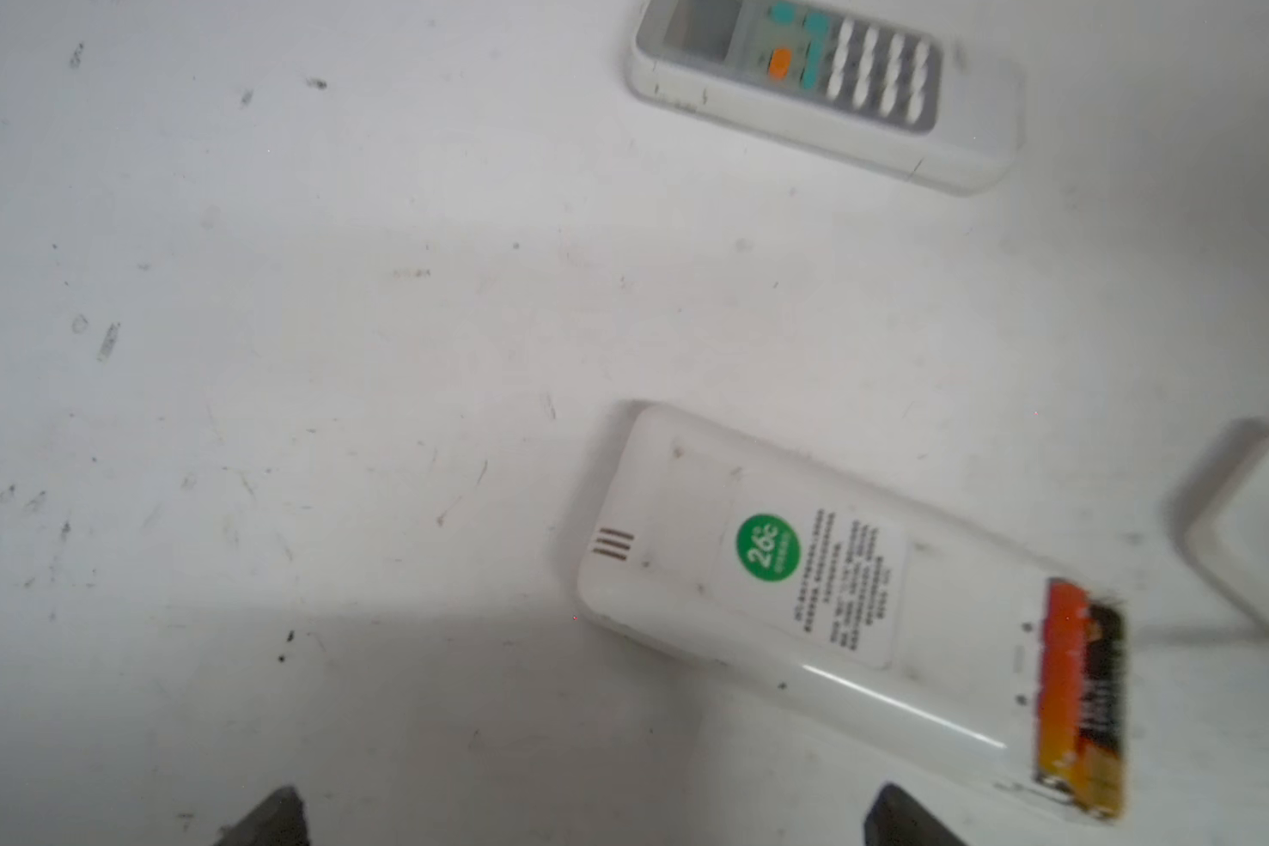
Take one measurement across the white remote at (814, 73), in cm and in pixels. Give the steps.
Actual span ≈ 13.1 cm
Edge pixels: (642, 20), (1021, 137)
Span in pixels = sqrt((1021 - 642)^2 + (137 - 20)^2) = 397 px
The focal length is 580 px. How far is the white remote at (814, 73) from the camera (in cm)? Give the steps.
Depth = focal length * actual span / span in pixels = 580 * 13.1 / 397 = 19.1 cm
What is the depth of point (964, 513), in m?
0.157
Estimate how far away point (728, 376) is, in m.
0.168
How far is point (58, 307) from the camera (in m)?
0.167
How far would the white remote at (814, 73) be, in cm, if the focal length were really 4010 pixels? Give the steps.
Depth = focal length * actual span / span in pixels = 4010 * 13.1 / 397 = 132.3 cm
